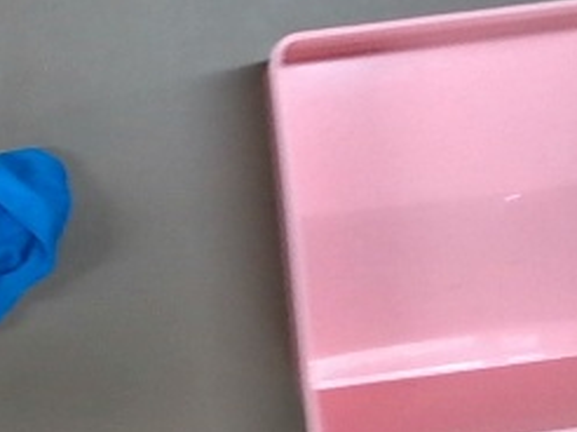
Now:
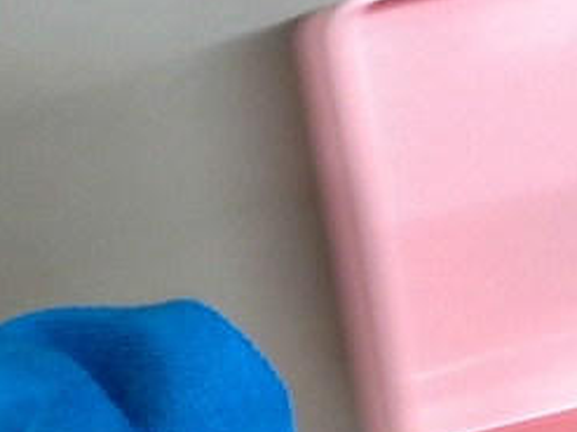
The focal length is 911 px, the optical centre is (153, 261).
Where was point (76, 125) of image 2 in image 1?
[102, 119]
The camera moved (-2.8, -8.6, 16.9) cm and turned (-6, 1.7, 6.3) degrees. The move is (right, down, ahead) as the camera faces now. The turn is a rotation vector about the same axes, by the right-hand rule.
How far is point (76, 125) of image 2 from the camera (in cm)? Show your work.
Match in image 1: (102, 119)
Lens distortion: small
Without the rotation = (102, 119) rotated by (6, -1.7, -6.3) degrees = (52, 27)
Shift in y = 27 − 125 = -98 px
Pixels from centre = 27 − 261 = -234 px
Depth = (focal length × move down − pixels from centre × move ahead) ÷ shift = (911 × (-8.6) − (-234) × 16.9) ÷ (-98) = (-7834.6 − (-3954.6)) ÷ (-98) = -3880 ÷ (-98) = 39.6 cm
